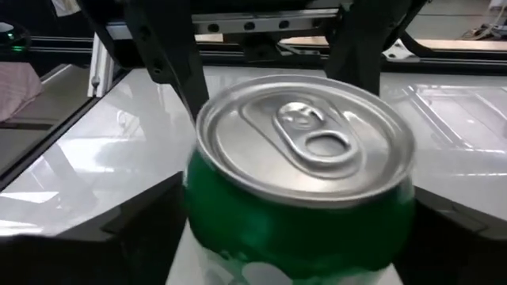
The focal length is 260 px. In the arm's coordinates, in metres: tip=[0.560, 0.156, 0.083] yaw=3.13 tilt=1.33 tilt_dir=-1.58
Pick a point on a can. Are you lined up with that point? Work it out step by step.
Can: at (301, 174)
Where the gripper would land if it went straight down: (277, 185)
Offset right in the image: about 0.003 m
Offset up in the image: about -0.024 m, after correcting for the viewing angle (in raw pixels, the point is above the landing spot)
Image right, in the arm's axes = (cos(yaw), sin(yaw)) = (cos(3.13), sin(3.13)) = (-1.000, 0.012)
Image up, in the arm's axes = (-sin(yaw), cos(yaw)) = (-0.012, -1.000)
Move = offset right * image right + offset up * image up = 0.003 * (-1.000, 0.012) + (-0.024) * (-0.012, -1.000) = (-0.003, 0.024) m
Goal = tip + move = (0.560, 0.156) + (-0.003, 0.024) = (0.557, 0.180) m
Length of the move = sqrt((-0.003)^2 + 0.024^2) = 0.024 m
Lined up (within 0.02 m)? 0.024 >= 0.02, so no
